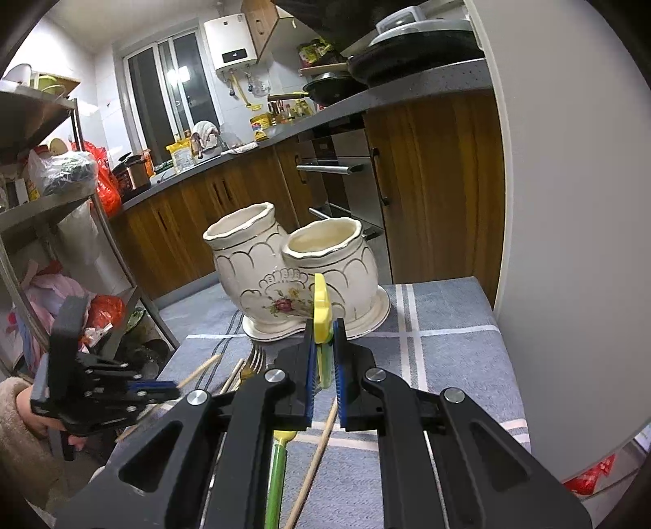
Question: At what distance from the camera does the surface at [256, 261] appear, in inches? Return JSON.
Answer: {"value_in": 9.3}

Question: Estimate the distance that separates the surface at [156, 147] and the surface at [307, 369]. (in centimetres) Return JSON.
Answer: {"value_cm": 233.1}

